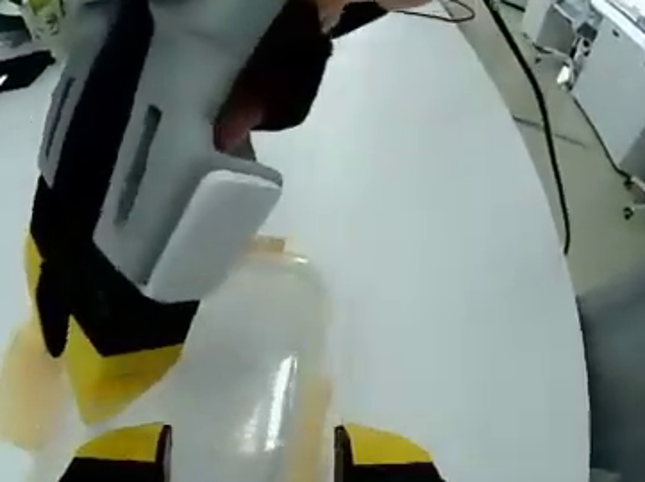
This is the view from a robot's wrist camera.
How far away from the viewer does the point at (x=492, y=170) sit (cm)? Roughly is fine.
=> I'd say 34 cm.
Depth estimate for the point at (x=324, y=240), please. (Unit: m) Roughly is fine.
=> 0.27 m from the camera.
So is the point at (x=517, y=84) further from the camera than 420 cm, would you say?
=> no
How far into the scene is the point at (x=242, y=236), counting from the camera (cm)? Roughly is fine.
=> It's 8 cm away.
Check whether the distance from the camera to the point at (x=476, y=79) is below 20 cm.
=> no
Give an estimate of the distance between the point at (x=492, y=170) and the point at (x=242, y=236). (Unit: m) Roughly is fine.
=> Close to 0.33 m.
